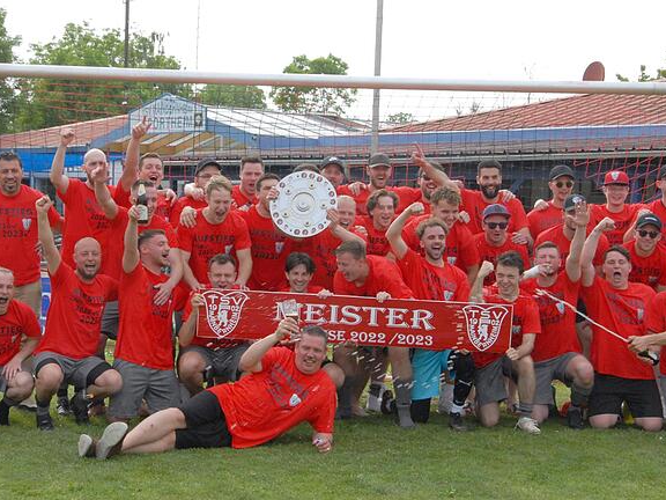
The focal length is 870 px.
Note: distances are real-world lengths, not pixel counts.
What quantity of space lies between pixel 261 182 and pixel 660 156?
21.9ft

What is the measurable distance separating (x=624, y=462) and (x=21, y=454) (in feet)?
12.6

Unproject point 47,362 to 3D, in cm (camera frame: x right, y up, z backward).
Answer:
(-201, -80, -607)

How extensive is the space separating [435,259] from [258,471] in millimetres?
2258

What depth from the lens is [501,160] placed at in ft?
39.1

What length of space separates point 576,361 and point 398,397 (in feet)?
4.50

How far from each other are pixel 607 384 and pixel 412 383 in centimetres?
148

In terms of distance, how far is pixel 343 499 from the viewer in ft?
15.2

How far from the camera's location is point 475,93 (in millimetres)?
8119

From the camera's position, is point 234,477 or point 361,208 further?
point 361,208

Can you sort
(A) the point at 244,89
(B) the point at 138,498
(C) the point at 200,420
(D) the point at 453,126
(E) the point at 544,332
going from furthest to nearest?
(A) the point at 244,89 > (D) the point at 453,126 > (E) the point at 544,332 > (C) the point at 200,420 > (B) the point at 138,498

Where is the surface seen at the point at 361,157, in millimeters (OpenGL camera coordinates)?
(392, 1275, -12047)

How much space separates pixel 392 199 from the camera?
7.00m

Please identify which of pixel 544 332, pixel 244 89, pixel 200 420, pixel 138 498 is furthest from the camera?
pixel 244 89

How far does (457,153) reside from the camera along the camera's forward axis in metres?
12.0

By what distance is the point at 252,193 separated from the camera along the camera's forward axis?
7.42 meters

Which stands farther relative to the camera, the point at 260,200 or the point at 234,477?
the point at 260,200

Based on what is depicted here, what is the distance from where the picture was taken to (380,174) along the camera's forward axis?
7.52 meters

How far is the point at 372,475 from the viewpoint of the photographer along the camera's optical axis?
513cm

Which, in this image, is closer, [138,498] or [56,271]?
[138,498]

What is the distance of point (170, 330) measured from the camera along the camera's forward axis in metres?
6.47

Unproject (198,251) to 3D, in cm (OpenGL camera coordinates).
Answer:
(-105, -1, -672)

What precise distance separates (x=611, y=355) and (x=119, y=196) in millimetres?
4068
